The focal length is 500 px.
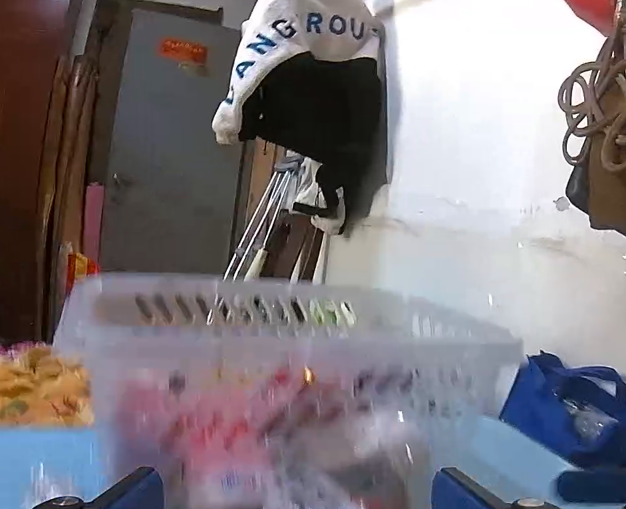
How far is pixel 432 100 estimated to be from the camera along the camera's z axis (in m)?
1.296

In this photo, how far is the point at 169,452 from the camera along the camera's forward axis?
0.724 ft

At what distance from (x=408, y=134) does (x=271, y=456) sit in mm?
1266

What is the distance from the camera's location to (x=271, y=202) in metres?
2.012

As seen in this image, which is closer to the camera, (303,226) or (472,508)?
(472,508)

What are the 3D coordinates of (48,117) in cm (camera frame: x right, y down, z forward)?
(-124.1, -71.9, 208.6)

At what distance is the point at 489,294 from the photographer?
1037mm

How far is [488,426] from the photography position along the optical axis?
48.1 centimetres

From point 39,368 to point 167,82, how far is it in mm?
1962

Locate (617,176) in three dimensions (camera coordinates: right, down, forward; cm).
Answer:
(38.1, -11.9, 54.1)

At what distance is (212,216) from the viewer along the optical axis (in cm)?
281.4

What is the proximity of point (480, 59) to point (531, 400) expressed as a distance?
827 millimetres

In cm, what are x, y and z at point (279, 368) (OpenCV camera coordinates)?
(-1.6, 5.4, 23.0)

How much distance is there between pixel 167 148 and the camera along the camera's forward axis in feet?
8.700

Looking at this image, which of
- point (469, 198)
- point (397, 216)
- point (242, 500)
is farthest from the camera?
point (397, 216)

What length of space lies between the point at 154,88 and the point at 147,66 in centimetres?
13.7

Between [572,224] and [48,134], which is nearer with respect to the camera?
[572,224]

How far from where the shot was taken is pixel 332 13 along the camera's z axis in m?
1.454

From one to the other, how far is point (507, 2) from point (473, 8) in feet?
0.401

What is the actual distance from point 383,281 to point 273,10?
866 mm

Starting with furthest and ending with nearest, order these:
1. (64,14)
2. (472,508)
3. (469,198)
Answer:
(64,14) > (469,198) > (472,508)

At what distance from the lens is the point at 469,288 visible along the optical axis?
3.606 feet

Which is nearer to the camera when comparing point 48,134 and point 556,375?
point 556,375
